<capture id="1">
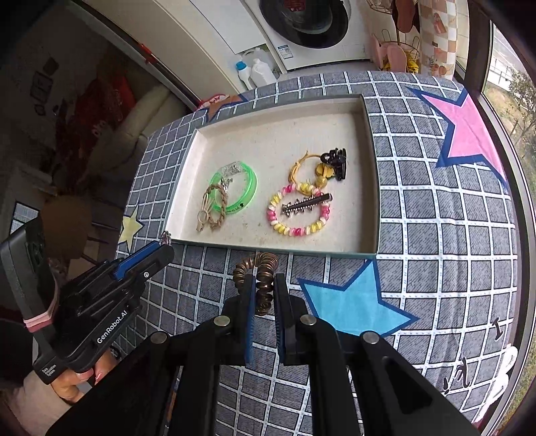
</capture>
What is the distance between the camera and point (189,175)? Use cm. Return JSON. {"answer_cm": 33.9}
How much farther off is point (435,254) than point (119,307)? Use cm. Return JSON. {"answer_cm": 5.0}
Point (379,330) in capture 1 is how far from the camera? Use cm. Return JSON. {"answer_cm": 16.8}
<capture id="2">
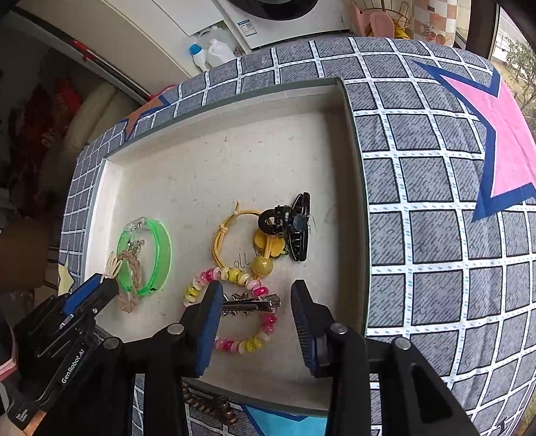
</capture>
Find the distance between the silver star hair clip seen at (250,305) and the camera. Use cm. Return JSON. {"answer_cm": 13.2}
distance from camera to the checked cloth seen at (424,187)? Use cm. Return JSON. {"answer_cm": 12.4}
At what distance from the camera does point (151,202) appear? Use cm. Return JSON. {"answer_cm": 20.9}
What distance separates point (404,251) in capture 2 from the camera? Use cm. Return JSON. {"answer_cm": 12.1}
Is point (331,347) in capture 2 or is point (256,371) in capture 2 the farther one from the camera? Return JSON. {"answer": "point (256,371) in capture 2"}
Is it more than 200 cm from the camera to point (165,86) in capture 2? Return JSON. {"answer": false}
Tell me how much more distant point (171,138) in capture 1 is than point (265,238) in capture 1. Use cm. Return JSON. {"answer_cm": 18.6}
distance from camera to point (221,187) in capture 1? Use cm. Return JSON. {"answer_cm": 27.5}
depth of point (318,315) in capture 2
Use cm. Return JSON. {"answer_cm": 8.6}
